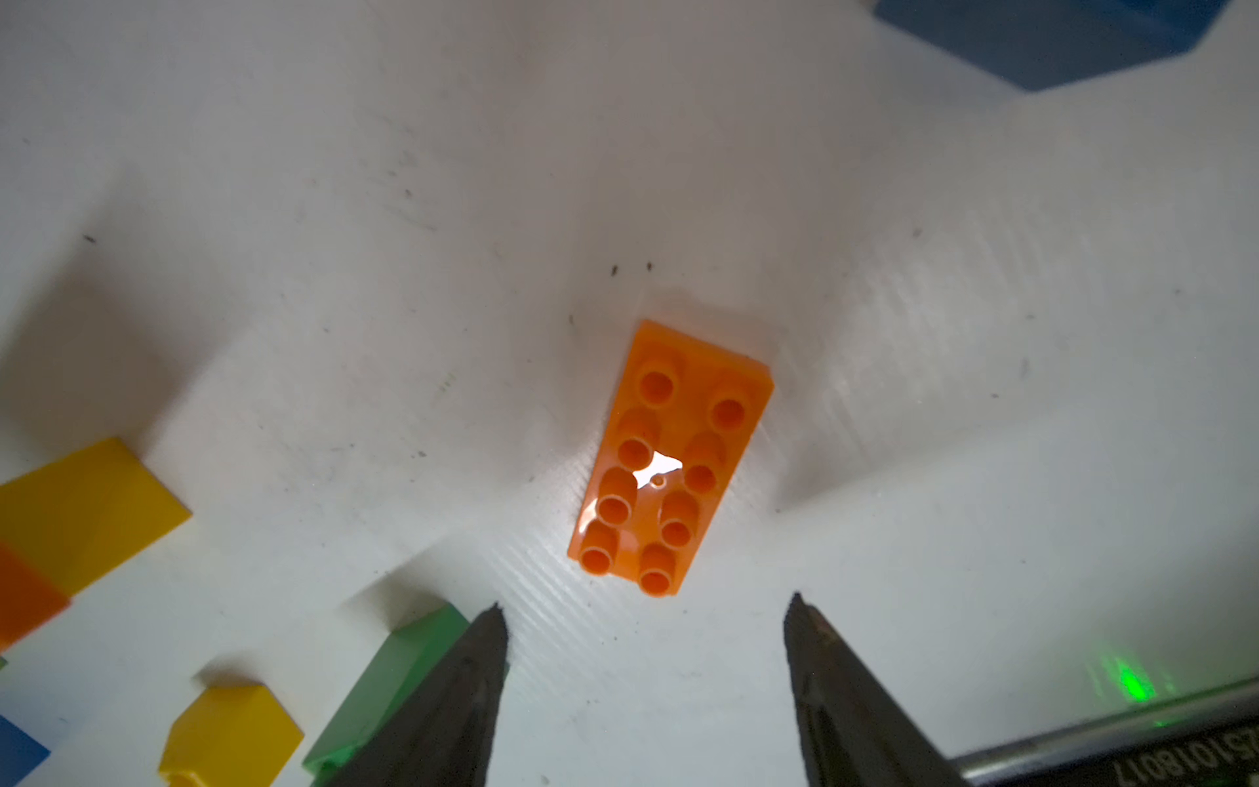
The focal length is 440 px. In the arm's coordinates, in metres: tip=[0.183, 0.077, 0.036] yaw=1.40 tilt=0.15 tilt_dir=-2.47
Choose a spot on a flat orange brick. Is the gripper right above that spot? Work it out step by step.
Flat orange brick: at (672, 456)
Where the gripper would land: (648, 556)
Offset right in the picture: about 0.005 m
Offset up in the picture: about 0.027 m
Picture right, in the arm's axes = (cos(yaw), sin(yaw)) = (cos(1.40), sin(1.40)) = (0.170, 0.985)
Picture up, in the arm's axes = (-sin(yaw), cos(yaw)) = (-0.985, 0.170)
Move = offset right * picture right + offset up * picture up = 0.005 * (0.170, 0.985) + 0.027 * (-0.985, 0.170) = (-0.026, 0.010) m
Target = tip + move = (0.183, 0.077) + (-0.026, 0.010) = (0.157, 0.087) m
Distance to move = sqrt((-0.026)^2 + 0.010^2) = 0.028 m
Lined up (within 0.02 m)? 0.028 >= 0.02, so no
